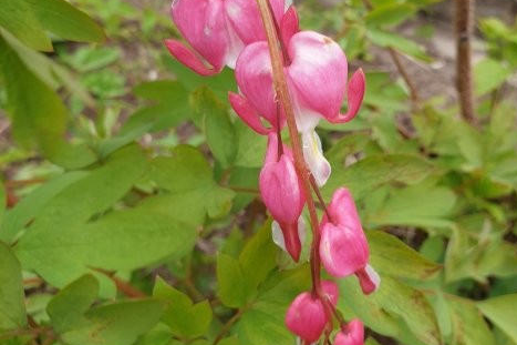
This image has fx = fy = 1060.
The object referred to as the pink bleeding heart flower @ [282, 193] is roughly 1.2 in long.
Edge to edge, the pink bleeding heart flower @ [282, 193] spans 0.4 in.
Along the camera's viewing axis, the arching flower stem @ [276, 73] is 9.4 in out.
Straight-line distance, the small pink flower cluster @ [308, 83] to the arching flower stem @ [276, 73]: 0.7 in.
